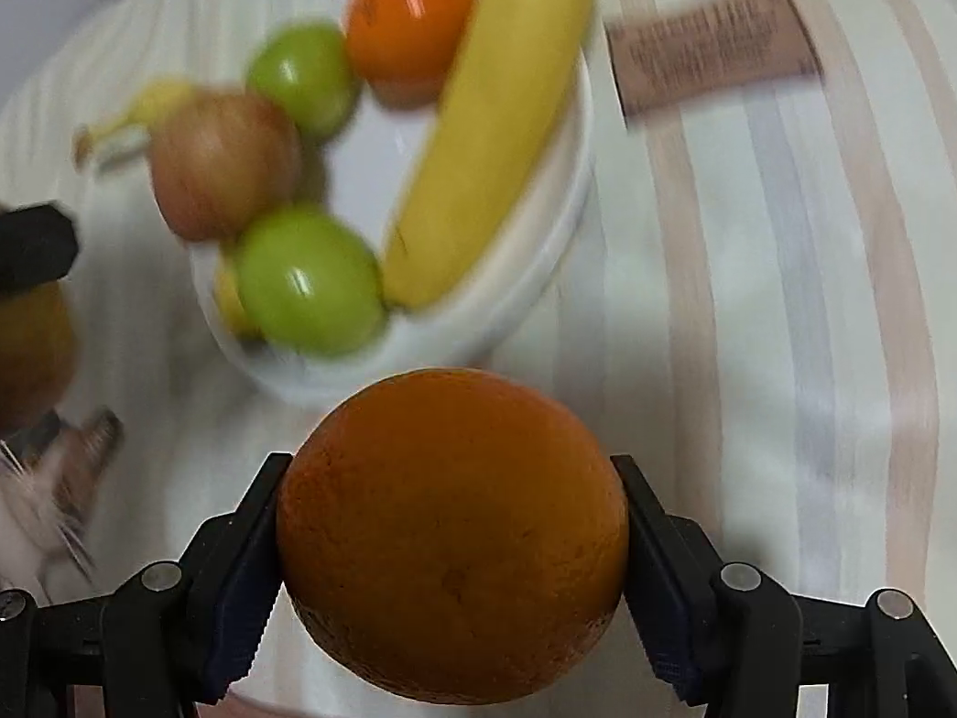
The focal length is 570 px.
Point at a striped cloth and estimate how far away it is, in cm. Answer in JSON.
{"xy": [865, 246], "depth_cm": 12.7}
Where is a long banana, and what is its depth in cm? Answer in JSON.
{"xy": [499, 91], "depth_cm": 17.4}
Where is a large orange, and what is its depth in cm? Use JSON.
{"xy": [453, 535], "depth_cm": 7.6}
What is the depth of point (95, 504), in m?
0.238
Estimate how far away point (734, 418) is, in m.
0.139
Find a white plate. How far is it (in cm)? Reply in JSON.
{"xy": [545, 237], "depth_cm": 18.0}
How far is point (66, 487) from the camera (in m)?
0.245
